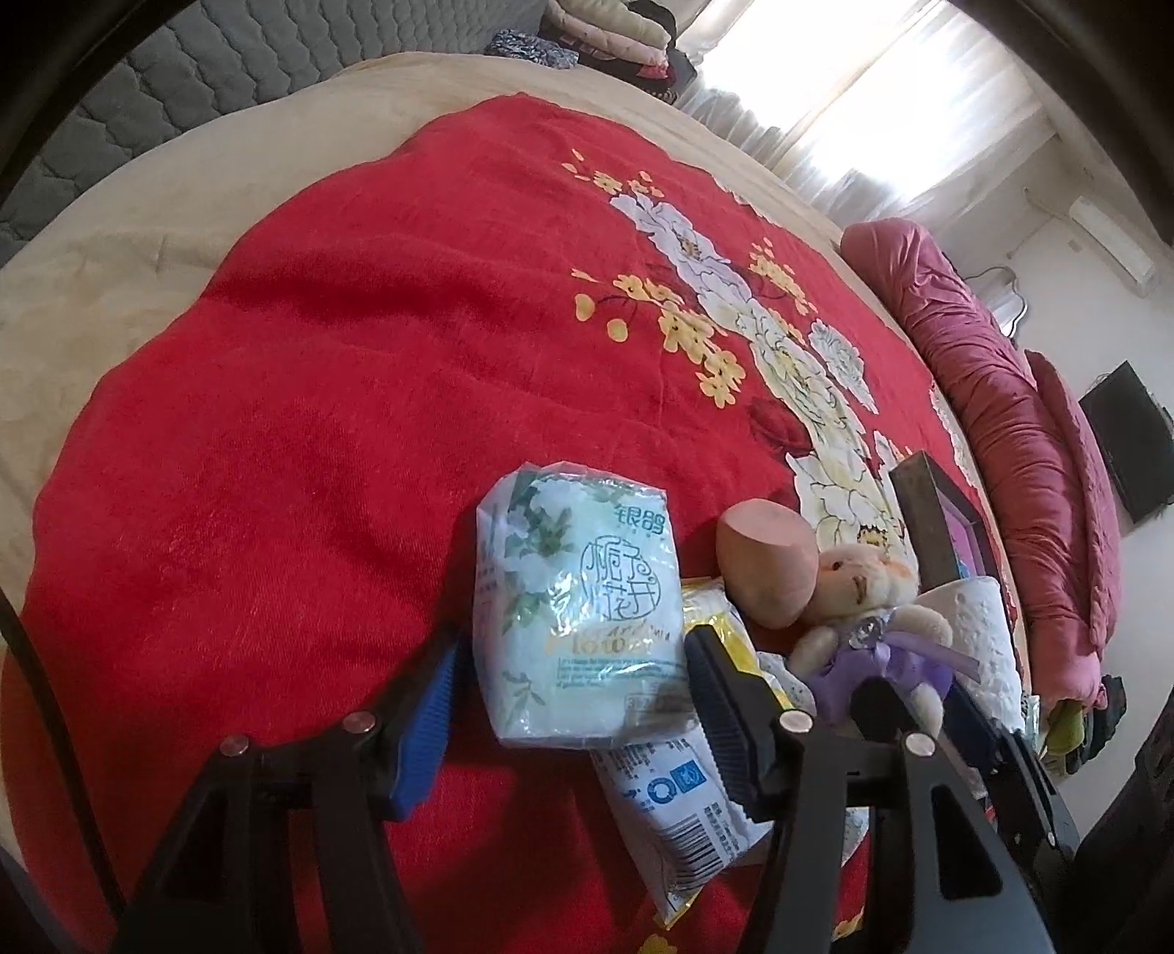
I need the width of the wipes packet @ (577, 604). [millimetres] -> Roughly 56 mm.
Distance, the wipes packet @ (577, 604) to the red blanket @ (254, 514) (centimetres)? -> Roughly 8.6 cm.
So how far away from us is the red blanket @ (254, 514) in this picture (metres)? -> Roughly 0.093 m.
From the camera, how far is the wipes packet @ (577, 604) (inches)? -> Roughly 4.2 in.
